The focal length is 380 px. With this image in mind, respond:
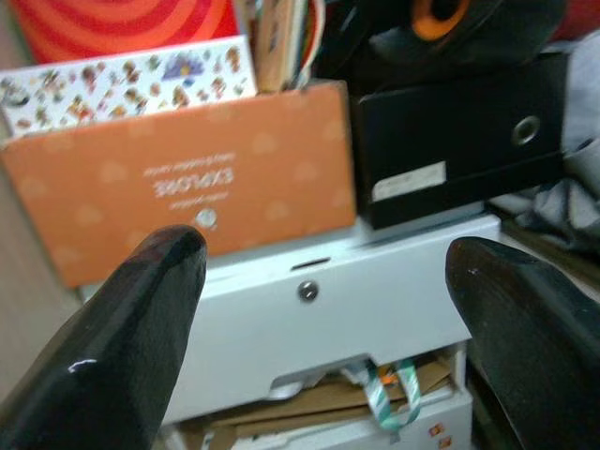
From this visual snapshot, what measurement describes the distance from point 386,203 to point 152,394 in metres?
0.306

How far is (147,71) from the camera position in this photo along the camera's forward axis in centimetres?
32.8

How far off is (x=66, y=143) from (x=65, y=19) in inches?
5.29

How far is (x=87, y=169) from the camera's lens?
0.315m

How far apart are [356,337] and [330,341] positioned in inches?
1.16

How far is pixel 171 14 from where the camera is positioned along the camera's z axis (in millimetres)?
363

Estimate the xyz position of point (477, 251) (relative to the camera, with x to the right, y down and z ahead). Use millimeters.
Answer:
(41, 7, 87)

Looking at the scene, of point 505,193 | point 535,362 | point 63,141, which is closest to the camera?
point 535,362

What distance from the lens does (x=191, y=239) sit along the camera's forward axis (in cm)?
9.1

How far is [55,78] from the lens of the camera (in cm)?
31.8

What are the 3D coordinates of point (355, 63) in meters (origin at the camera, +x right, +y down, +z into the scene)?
(0.054, -0.156, 0.369)

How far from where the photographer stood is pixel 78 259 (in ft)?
1.123

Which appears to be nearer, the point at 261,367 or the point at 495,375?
the point at 495,375

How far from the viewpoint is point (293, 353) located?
408mm

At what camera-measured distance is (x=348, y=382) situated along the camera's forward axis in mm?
501

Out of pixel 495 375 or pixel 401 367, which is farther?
pixel 401 367

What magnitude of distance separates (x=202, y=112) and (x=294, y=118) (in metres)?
0.078
